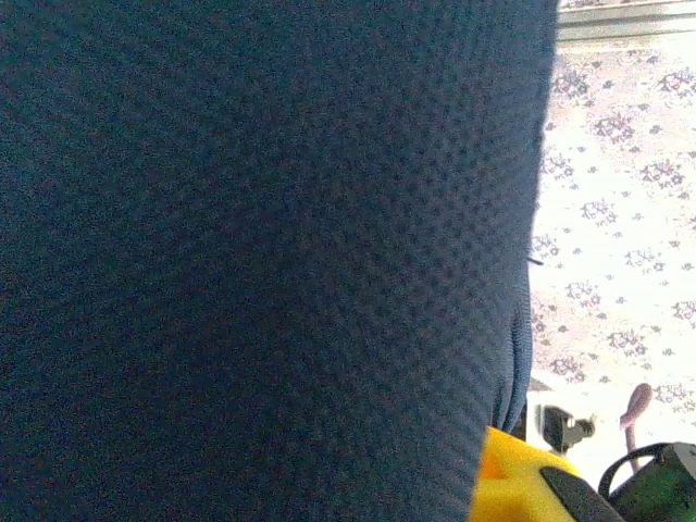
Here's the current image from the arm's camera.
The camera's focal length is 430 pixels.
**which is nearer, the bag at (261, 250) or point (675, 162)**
The bag at (261, 250), I think.

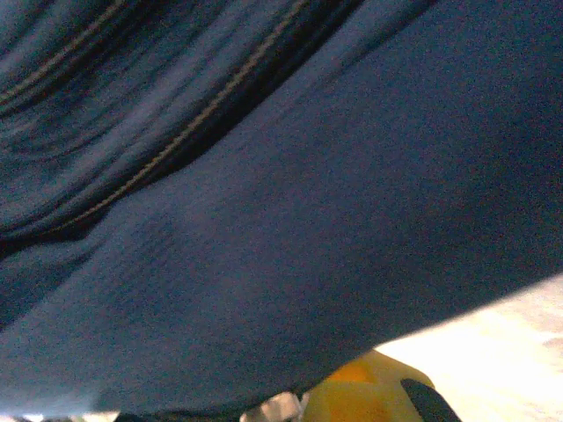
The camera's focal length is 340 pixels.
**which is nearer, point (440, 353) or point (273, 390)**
Point (273, 390), I think.

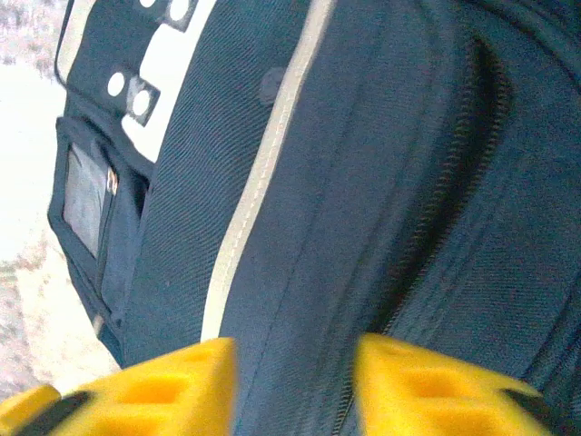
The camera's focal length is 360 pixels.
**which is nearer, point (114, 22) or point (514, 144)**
Point (514, 144), I think.

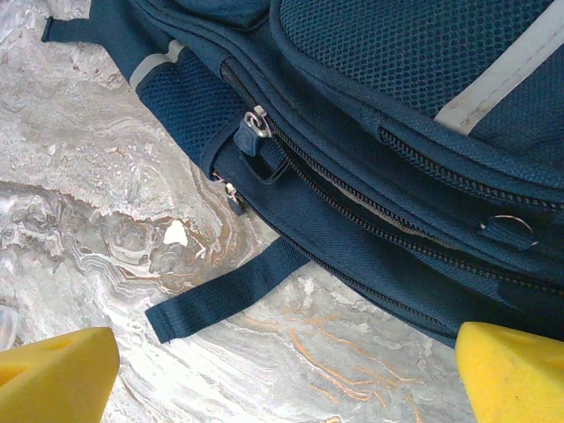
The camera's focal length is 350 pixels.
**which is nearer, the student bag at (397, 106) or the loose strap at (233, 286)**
The student bag, I think.

